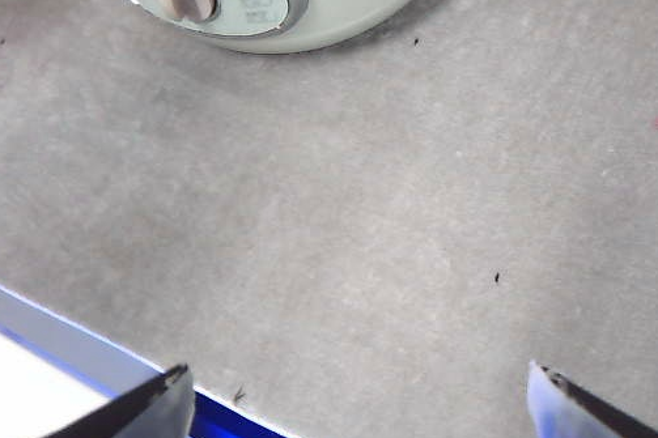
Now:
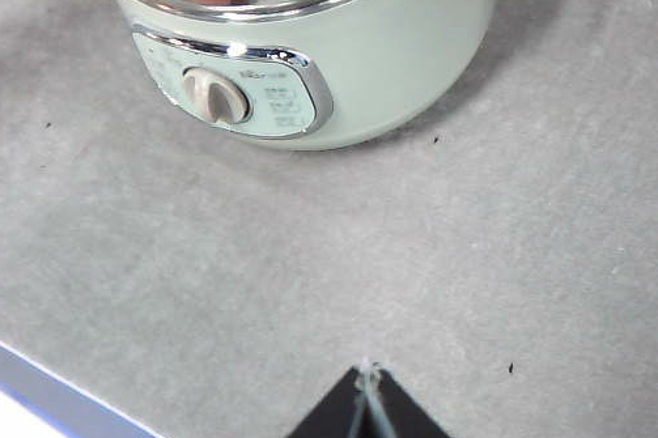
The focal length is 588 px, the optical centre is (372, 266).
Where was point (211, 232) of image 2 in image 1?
[182, 149]
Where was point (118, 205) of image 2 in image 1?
[82, 125]
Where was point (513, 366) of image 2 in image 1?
[499, 275]
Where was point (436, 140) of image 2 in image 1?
[416, 42]
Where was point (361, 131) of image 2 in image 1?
[335, 32]
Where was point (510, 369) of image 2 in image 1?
[496, 278]
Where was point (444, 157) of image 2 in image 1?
[425, 60]
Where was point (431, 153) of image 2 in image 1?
[411, 56]
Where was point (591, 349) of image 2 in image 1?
[579, 255]
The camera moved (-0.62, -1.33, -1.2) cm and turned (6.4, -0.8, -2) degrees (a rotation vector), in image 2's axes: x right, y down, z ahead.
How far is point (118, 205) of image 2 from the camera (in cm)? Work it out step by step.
Same point in image 1: (82, 125)
Lens distortion: small
With the camera's turn undone = (82, 125) rotated by (-6.4, 0.8, 2) degrees = (102, 184)
Disparity in y = 184 - 205 = -21 px
Pixels from centre = 184 - 266 = -82 px
Depth = (focal length × move down - pixels from centre × move ahead) / disparity = (588 × (-1.33) - (-82) × (-1.2)) / (-21) = (-782.04 - 98.4) / (-21) = -880.44 / (-21) = 41.9 cm
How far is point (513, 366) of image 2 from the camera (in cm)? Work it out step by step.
Same point in image 1: (499, 275)
Lens distortion: small
With the camera's turn undone = (499, 275) rotated by (-6.4, 0.8, 2) degrees = (507, 346)
Disparity in y = 346 - 366 = -20 px
Pixels from centre = 346 - 266 = 80 px
Depth = (focal length × move down - pixels from centre × move ahead) / disparity = (588 × (-1.33) - 80 × (-1.2)) / (-20) = (-782.04 - (-96)) / (-20) = -686.04 / (-20) = 34.3 cm
